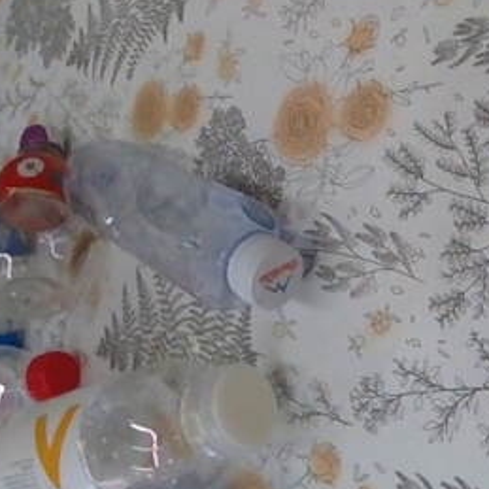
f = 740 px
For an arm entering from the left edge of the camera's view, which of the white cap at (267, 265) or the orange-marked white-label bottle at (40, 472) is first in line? the orange-marked white-label bottle
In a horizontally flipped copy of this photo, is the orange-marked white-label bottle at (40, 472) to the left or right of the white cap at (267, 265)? right
